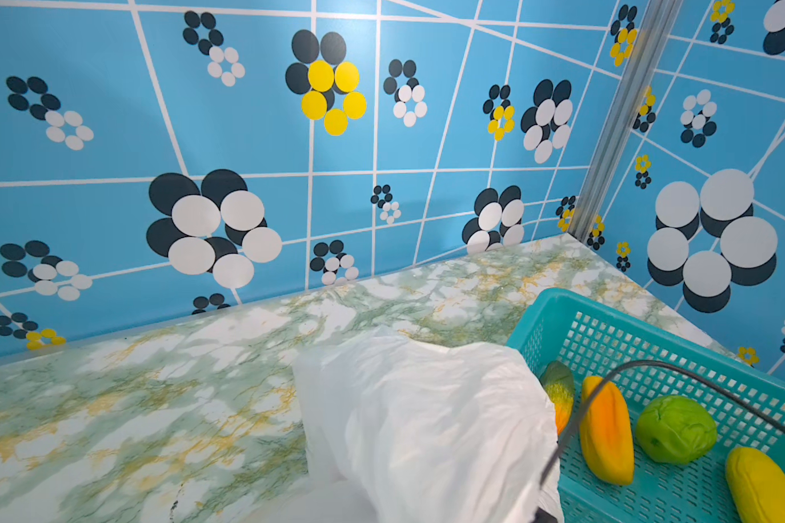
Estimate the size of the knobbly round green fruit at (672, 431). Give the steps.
Physical size ≈ 7.8 cm
Opposite edges: (646, 453), (703, 407)
Apparent size = √((703 - 646)² + (453 - 407)²) = 73 px
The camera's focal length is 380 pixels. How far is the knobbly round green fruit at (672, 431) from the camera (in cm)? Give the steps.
Depth = focal length × physical size / apparent size = 380 × 7.8 / 73 = 40.6 cm
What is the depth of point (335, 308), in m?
0.59
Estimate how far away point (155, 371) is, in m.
0.47
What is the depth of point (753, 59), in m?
0.56
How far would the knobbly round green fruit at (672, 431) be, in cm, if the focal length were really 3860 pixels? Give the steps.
Depth = focal length × physical size / apparent size = 3860 × 7.8 / 73 = 412.4 cm
